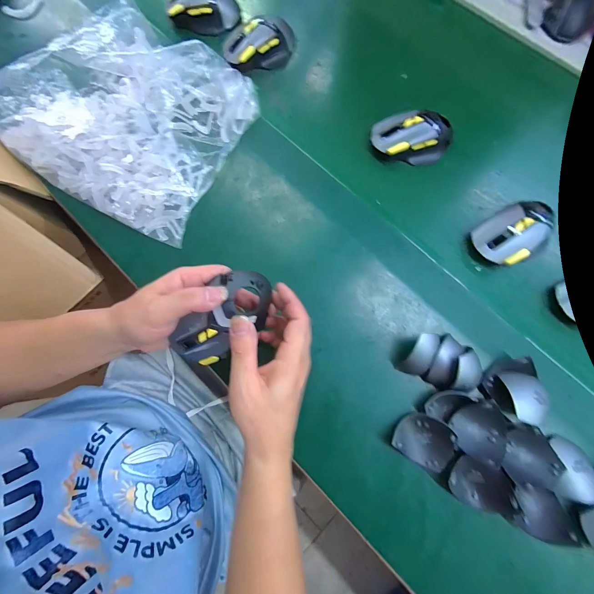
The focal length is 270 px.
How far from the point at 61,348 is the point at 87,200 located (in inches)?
8.88

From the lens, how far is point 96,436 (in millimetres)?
289

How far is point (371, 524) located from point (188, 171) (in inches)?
19.65

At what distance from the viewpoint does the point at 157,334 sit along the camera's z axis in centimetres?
25.1

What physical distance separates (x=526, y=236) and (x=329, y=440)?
1.139ft

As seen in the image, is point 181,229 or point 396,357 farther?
point 181,229

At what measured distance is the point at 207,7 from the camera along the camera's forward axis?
0.436m

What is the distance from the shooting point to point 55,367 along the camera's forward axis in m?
0.289

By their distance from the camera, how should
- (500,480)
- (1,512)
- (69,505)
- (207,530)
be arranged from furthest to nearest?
(207,530)
(500,480)
(69,505)
(1,512)

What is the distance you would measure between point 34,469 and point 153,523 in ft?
0.387

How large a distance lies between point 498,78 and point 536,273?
1.159ft

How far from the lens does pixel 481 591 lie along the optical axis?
0.946 feet

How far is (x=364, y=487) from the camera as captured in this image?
0.313m

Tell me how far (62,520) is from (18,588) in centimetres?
4.8

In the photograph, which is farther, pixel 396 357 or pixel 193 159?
pixel 193 159

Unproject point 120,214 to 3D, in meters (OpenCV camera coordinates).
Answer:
(-0.243, -0.113, 0.375)

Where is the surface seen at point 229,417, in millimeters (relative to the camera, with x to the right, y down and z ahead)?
(-107, 191, 430)

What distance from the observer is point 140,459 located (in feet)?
0.980

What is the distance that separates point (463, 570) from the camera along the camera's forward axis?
11.41 inches

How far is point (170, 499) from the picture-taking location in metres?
0.292

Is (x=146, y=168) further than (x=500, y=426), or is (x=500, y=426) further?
(x=146, y=168)

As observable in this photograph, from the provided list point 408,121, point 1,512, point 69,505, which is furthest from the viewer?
point 408,121

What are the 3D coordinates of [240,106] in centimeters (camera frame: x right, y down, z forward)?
(-8.2, -27.8, 39.6)
